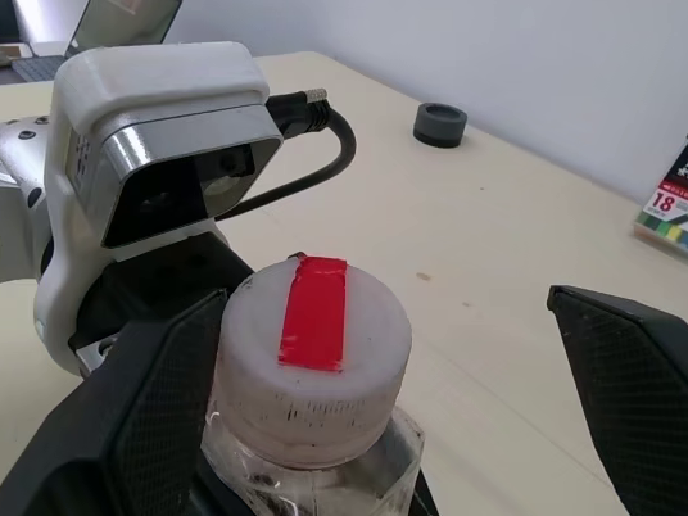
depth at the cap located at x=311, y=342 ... 9.8 centimeters.
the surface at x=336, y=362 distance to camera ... 9.6 centimeters.
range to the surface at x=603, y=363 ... 8.5 centimeters.
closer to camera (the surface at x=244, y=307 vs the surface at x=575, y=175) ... The surface at x=244, y=307.
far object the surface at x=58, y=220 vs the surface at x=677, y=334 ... The surface at x=58, y=220.
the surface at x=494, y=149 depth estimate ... 67.2 centimeters.
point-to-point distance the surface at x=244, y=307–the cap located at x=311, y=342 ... 1.7 centimeters.
